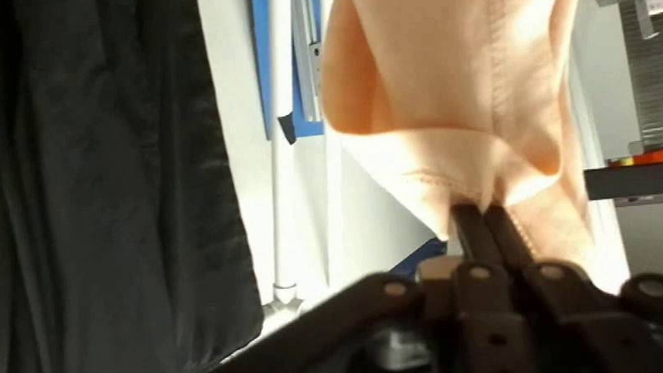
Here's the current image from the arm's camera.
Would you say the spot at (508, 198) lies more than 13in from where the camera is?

No

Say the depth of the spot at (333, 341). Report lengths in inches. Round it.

4in

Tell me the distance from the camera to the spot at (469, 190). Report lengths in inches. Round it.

6in

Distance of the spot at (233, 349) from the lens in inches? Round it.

35in

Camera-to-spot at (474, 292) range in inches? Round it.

5in

